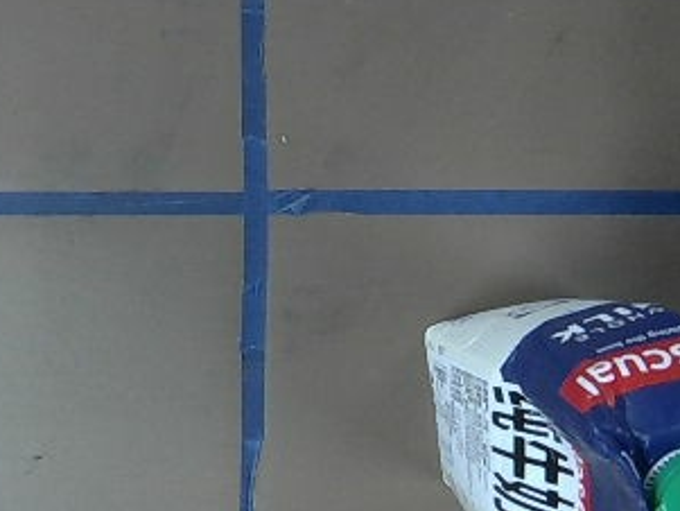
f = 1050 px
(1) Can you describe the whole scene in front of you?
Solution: I see a flat grey-brown surface divided by two strips of blue tape that cross each other left of centre. In the lower right corner is a white and blue milk carton with a red label, large black Chinese characters and a green cap, cut off by the edge of the view. The rest of the surface is empty apart from a few small marks.
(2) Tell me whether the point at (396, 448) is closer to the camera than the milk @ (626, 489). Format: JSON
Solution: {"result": false}
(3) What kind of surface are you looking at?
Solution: It's a plain grey-brown surface with strips of blue tape stuck on it.
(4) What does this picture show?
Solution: It shows a carton of milk with a green cap, partly out of frame, on a grey-brown surface marked with a cross of blue tape.
